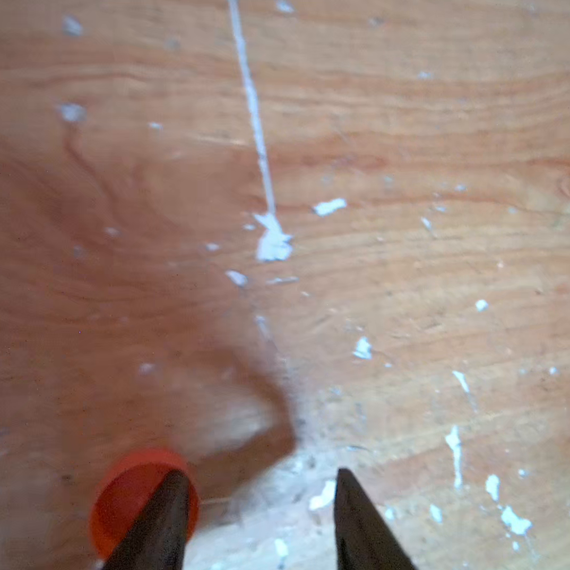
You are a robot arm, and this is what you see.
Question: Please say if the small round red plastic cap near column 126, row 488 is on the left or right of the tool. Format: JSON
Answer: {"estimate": "left"}

